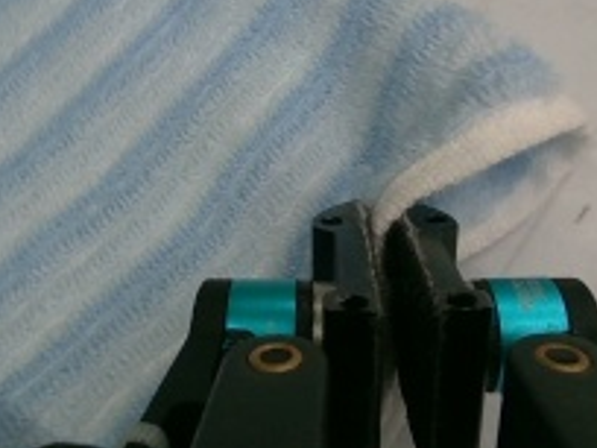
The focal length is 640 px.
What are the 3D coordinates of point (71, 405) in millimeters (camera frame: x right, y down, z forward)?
(-38, 30, 107)

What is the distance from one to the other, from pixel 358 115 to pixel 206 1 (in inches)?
2.43

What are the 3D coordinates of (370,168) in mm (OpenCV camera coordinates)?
(12, -9, 103)

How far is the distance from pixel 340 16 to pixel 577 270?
65mm

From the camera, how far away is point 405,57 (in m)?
0.108

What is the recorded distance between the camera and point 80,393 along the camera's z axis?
108 mm

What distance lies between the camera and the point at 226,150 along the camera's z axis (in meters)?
0.129

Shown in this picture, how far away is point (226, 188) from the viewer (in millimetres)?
125

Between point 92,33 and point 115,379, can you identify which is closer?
point 115,379

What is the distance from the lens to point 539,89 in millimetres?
100

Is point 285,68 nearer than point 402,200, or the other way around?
point 402,200

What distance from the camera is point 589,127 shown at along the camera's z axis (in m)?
0.127

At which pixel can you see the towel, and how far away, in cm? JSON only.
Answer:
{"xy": [59, 133], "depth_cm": 13.6}

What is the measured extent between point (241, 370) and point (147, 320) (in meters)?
0.052

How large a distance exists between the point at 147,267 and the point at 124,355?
17 mm

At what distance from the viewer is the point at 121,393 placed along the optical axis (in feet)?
0.350

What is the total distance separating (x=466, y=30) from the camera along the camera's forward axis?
10.6 cm

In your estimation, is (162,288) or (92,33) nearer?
(162,288)
